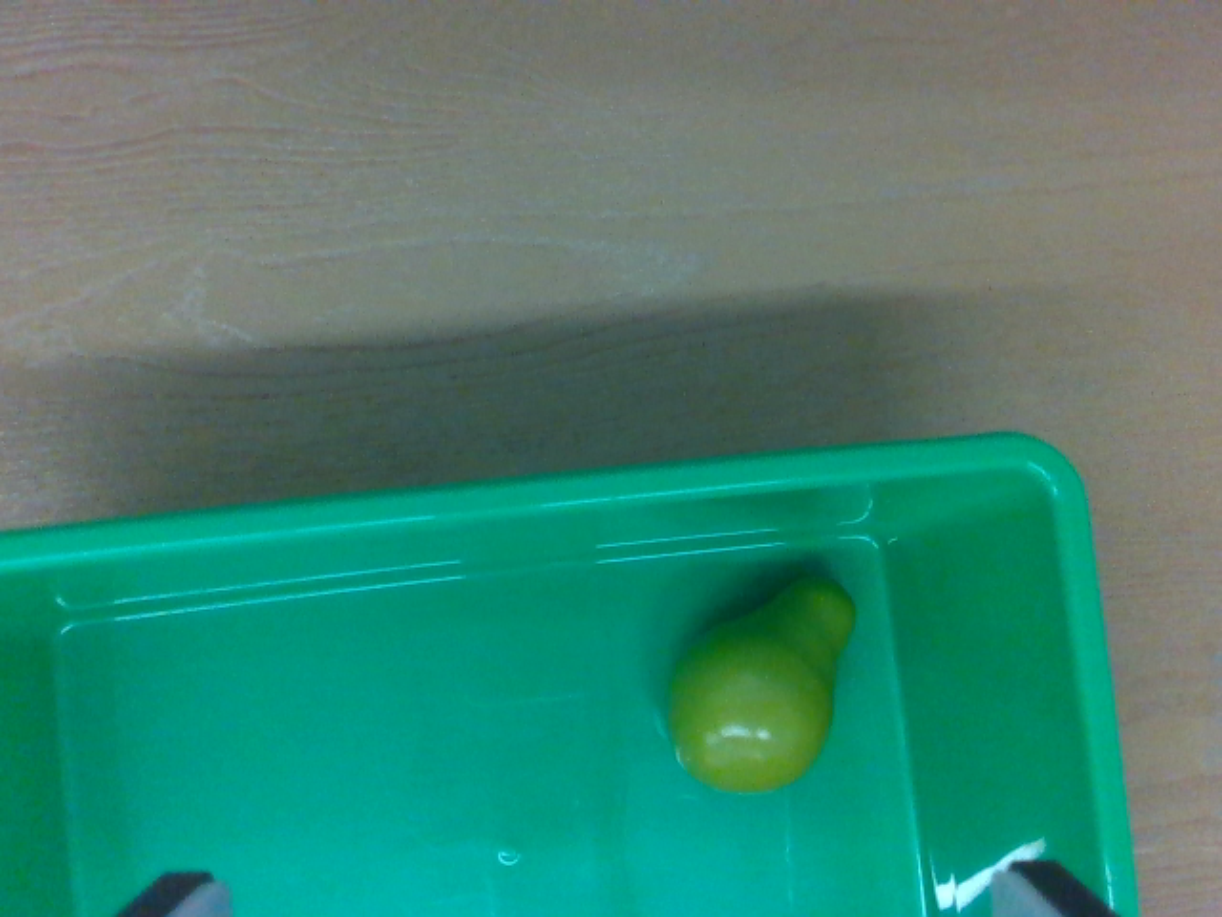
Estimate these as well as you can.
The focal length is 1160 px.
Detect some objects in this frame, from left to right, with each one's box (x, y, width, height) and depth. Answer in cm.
1. green plastic tray: [0, 436, 1136, 481]; 48.4 cm
2. green pear: [668, 577, 187, 216]; 43.2 cm

